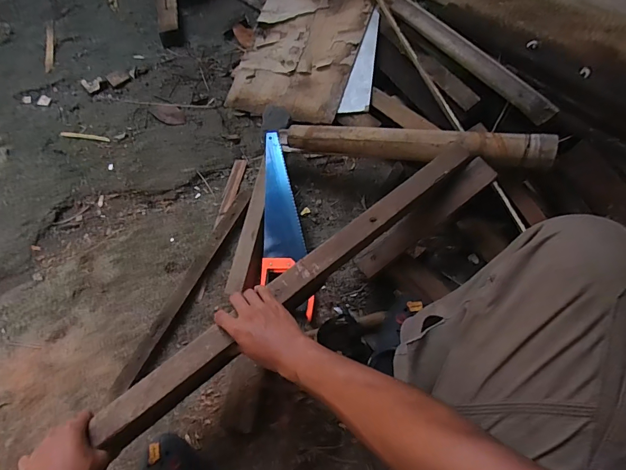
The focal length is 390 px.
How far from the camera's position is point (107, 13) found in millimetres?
1278

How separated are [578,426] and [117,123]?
116.0 centimetres

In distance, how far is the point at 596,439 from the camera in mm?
317

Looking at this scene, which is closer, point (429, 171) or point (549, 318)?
point (549, 318)

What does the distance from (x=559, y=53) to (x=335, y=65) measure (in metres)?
0.499

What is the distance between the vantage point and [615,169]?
0.804m

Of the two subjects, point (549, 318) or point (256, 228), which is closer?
point (549, 318)

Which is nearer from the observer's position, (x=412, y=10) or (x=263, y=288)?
(x=263, y=288)

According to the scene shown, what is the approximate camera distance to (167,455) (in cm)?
64.3

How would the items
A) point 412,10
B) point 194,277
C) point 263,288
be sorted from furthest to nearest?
1. point 412,10
2. point 194,277
3. point 263,288

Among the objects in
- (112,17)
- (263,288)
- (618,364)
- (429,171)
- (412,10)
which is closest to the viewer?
(618,364)

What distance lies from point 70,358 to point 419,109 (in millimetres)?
971

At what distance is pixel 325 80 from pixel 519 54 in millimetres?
449

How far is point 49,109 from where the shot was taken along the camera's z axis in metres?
1.076

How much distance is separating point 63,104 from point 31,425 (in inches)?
34.16

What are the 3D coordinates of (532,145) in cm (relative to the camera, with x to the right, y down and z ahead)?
(40.3, -16.5, 74.8)

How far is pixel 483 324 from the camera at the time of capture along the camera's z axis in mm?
394

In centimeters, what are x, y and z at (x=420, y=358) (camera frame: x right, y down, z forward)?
(14.3, 16.6, 53.5)

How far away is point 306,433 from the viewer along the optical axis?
0.753 metres

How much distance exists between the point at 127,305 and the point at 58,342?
0.501 ft

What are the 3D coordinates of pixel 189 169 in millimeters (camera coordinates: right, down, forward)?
(-331, -175, 1002)

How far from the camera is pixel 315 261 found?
0.618 m

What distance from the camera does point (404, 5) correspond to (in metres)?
0.949
